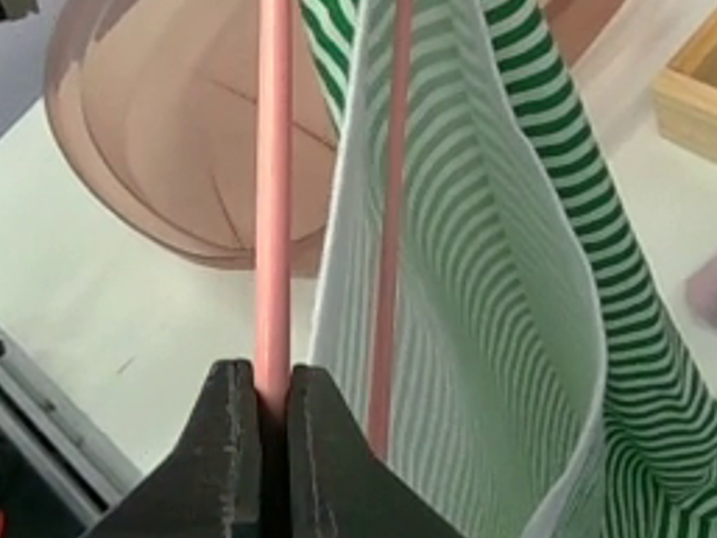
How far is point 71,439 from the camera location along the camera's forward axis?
71.7 cm

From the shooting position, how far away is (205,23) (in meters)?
0.87

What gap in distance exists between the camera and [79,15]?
77.0 cm

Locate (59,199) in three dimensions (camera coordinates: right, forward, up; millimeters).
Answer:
(-235, 846, 55)

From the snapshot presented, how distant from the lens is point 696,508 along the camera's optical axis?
536 millimetres

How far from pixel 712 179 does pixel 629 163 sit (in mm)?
51

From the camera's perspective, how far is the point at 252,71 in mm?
838

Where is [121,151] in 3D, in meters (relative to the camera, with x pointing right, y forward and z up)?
(-0.163, 0.742, 0.081)

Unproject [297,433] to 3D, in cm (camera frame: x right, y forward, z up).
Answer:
(-0.7, 11.5, -1.7)

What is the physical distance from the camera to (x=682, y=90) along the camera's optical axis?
633 mm

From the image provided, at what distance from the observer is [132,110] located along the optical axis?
0.80m

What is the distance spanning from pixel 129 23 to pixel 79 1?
43 millimetres

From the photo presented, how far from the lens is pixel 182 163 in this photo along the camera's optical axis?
788 mm

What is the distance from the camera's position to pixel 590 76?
72.7 centimetres
